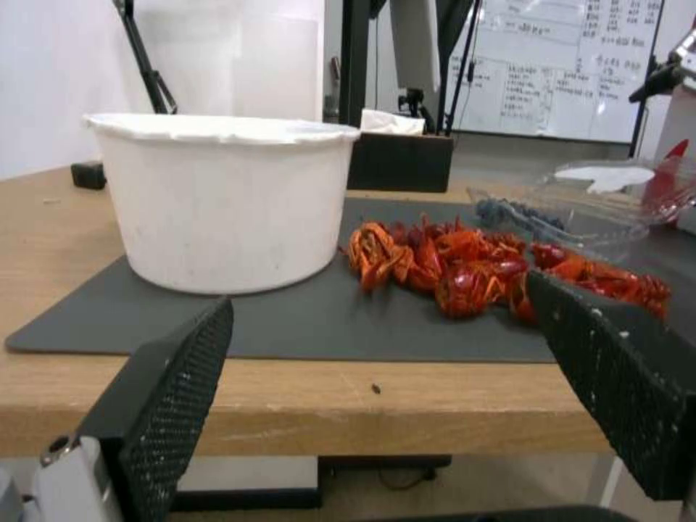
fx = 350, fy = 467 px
Q: Is point (436, 212) located more distant from the camera compared to point (449, 494)? (Y/N)
A: N
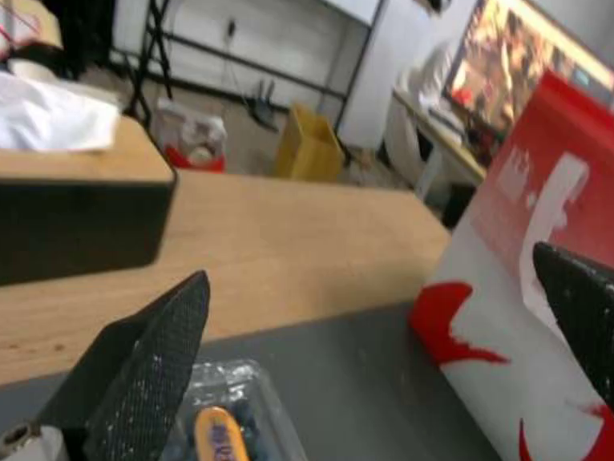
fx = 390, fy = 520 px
Q: Is point (217, 211) located more distant from the camera compared to point (243, 24)? (Y/N)
A: N
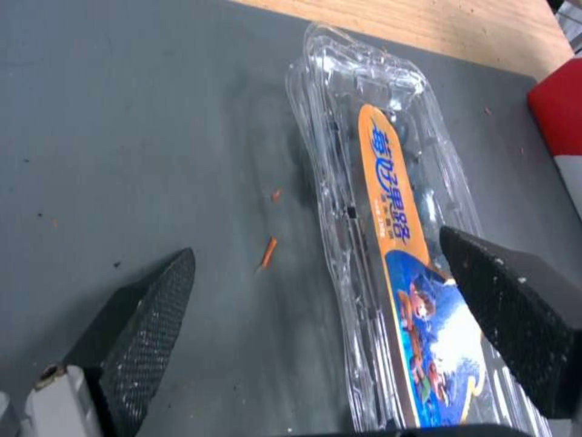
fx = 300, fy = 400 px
Q: Is point (407, 206) located more distant from the camera compared to point (576, 138)? (Y/N)
A: N
